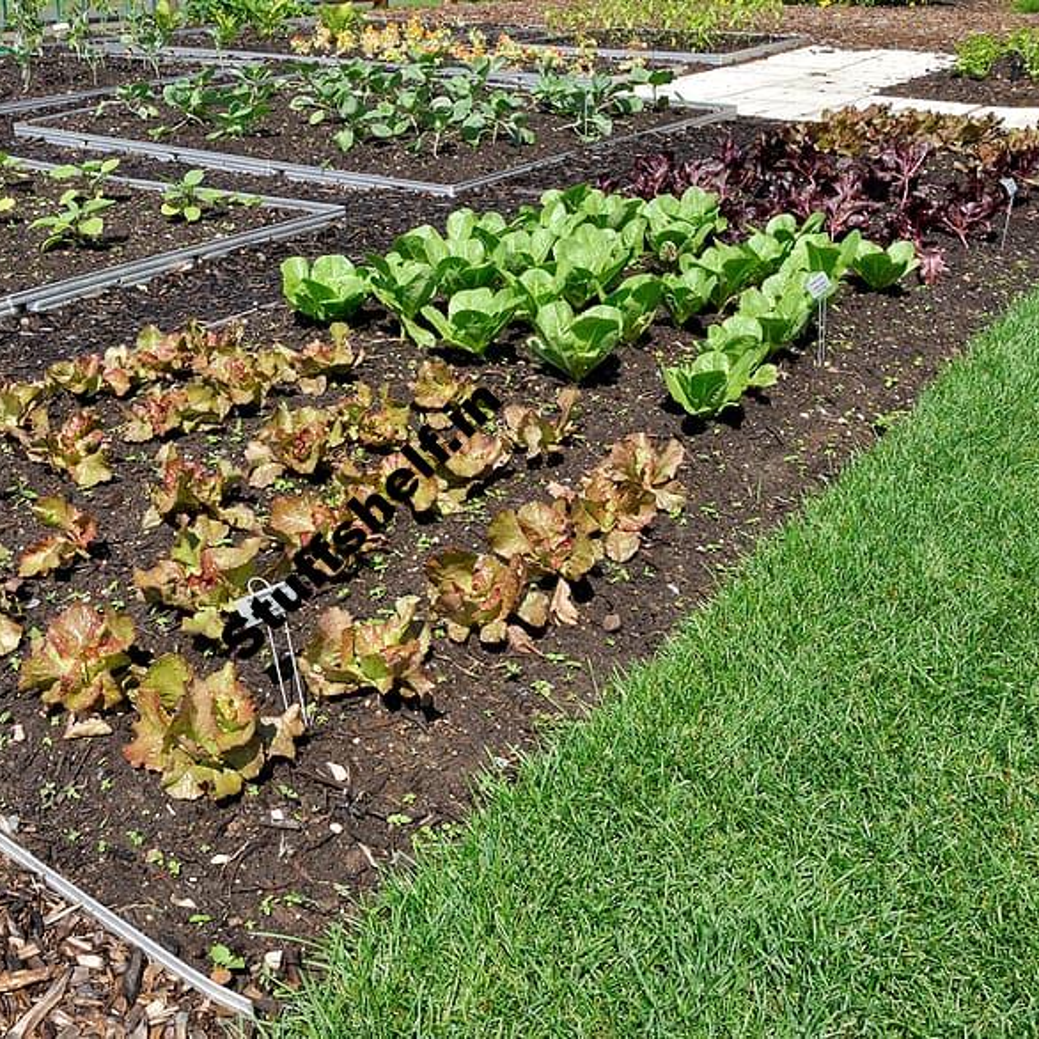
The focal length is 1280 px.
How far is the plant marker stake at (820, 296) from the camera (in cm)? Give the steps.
Edges: (819, 271), (819, 367)
Actual size ~ 35.4 cm
Size in pixels = 367 - 271 = 96 px
Depth = focal length * actual size / size in pixels = 1280 * 35.4 / 96 = 472.0 cm
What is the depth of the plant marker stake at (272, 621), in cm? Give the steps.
Edges: (272, 581), (284, 713)
Actual size ~ 29.0 cm
Size in pixels = sqrt((284 - 272)**2 + (713 - 581)**2) = 133 px
Depth = focal length * actual size / size in pixels = 1280 * 29.0 / 133 = 279.1 cm
